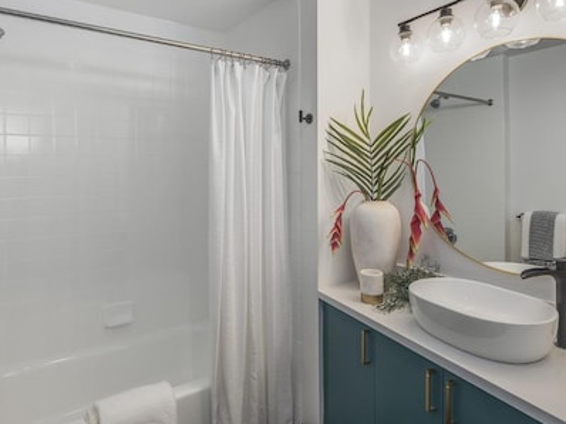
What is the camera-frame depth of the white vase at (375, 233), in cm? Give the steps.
Edges: (383, 201), (383, 273)
True size across the view ≈ 33.6 cm
Size in pixels = 273 - 201 = 72 px
Focal length ≈ 360 px
Depth = focal length × true size / size in pixels = 360 × 33.6 / 72 = 168.0 cm
